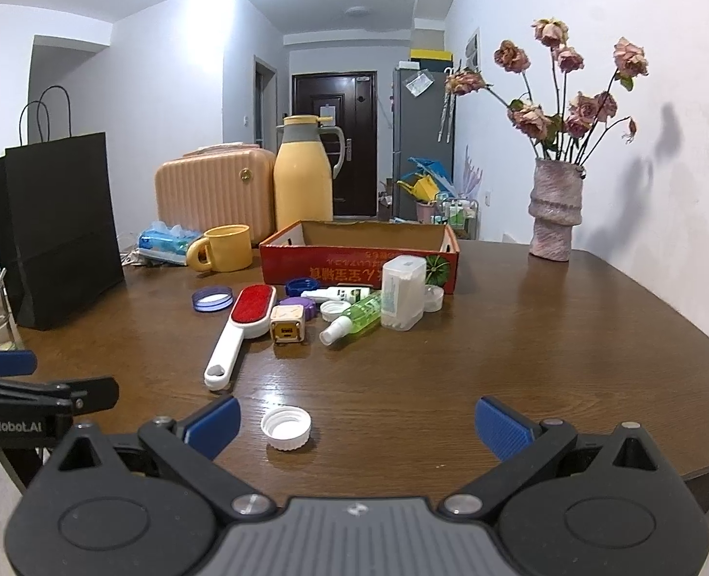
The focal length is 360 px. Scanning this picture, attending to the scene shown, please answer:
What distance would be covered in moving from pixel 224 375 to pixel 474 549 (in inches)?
13.33

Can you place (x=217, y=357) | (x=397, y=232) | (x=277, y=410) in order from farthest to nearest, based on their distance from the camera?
1. (x=397, y=232)
2. (x=217, y=357)
3. (x=277, y=410)

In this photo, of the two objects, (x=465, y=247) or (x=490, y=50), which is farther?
(x=490, y=50)

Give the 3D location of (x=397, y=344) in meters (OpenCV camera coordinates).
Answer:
(0.052, 0.068, 0.429)

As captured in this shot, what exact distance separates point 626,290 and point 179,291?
2.914 ft

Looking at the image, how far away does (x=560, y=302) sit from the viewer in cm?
54.5

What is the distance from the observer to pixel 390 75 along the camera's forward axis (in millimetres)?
4319

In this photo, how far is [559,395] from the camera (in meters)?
0.322

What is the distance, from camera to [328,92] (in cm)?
450.4

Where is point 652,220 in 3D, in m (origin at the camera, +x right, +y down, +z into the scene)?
(0.672, -0.168, 0.603)

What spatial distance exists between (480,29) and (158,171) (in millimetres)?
2248

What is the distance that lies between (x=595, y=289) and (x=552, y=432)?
67.6cm

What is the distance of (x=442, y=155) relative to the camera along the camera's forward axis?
10.244 ft

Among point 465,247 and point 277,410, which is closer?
point 277,410

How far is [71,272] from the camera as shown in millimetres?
525

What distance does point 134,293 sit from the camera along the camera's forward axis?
0.603 m

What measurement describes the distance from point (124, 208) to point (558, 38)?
12.048ft

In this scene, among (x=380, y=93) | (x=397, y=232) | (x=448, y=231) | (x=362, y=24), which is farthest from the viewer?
(x=380, y=93)

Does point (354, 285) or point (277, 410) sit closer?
point (277, 410)

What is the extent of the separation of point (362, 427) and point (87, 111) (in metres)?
4.147

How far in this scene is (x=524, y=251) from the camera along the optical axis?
32.80 inches

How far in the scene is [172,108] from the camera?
265.6cm

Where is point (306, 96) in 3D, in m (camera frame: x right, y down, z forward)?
(-0.679, -2.711, 4.553)
